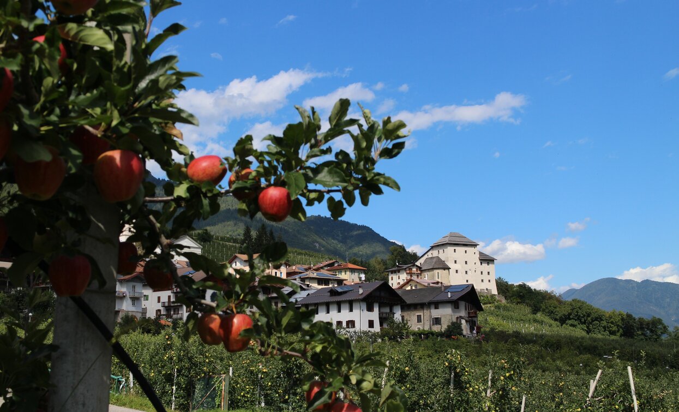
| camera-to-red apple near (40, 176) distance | 108 cm |
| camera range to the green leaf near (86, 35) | 109 cm |
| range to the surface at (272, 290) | 113 cm |
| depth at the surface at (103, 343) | 110 cm |
